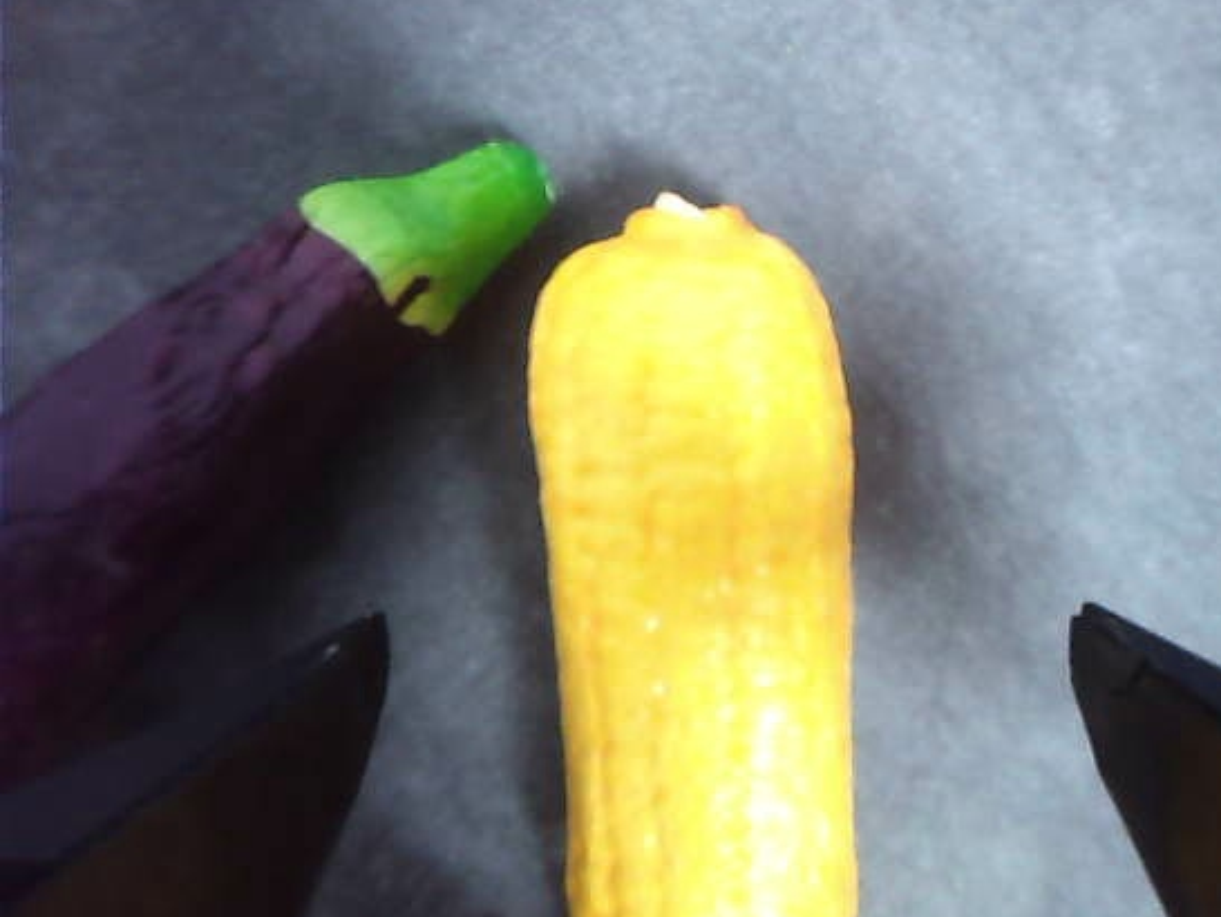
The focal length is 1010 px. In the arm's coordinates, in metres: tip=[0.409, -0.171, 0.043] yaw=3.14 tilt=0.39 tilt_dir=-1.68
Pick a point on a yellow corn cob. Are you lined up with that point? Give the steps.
Yellow corn cob: at (698, 593)
Where the gripper would land: (731, 642)
Offset right in the image ≈ -0.004 m
Offset up in the image ≈ 0.008 m
Image right, in the arm's axes = (cos(yaw), sin(yaw)) = (cos(3.14), sin(3.14)) = (-1.000, 0.002)
Image up, in the arm's axes = (-sin(yaw), cos(yaw)) = (-0.002, -1.000)
Move = offset right × image right + offset up × image up = -0.004 × (-1.000, 0.002) + 0.008 × (-0.002, -1.000) = (0.004, -0.008) m
New position = tip + move = (0.409, -0.171) + (0.004, -0.008) = (0.413, -0.179) m
Length of the move = √(0.004² + (-0.008)²) = 0.009 m
Lined up (within 0.02 m)? 0.009 < 0.02, so yes
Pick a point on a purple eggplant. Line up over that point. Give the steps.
Purple eggplant: at (202, 417)
Where the gripper would land: (731, 642)
Offset right in the image ≈ -0.068 m
Offset up in the image ≈ 0.031 m
Image right, in the arm's axes = (cos(yaw), sin(yaw)) = (cos(3.14), sin(3.14)) = (-1.000, 0.002)
Image up, in the arm's axes = (-sin(yaw), cos(yaw)) = (-0.002, -1.000)
Move = offset right × image right + offset up × image up = -0.068 × (-1.000, 0.002) + 0.031 × (-0.002, -1.000) = (0.068, -0.031) m
New position = tip + move = (0.409, -0.171) + (0.068, -0.031) = (0.477, -0.202) m
Length of the move = √(0.068² + (-0.031)²) = 0.075 m
Lined up before the move (within 0.02 m)? 0.075 ≥ 0.02, so no
